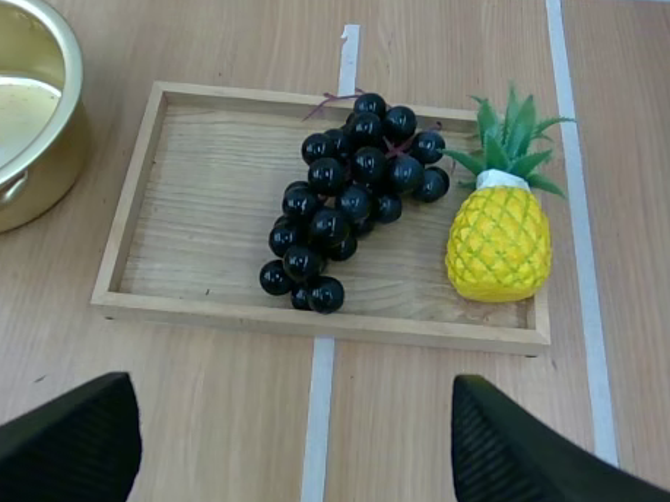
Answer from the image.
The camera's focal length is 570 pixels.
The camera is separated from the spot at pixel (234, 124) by 38.9 centimetres.
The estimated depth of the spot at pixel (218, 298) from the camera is 33.9 centimetres.
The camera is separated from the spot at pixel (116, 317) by 34.1 centimetres.
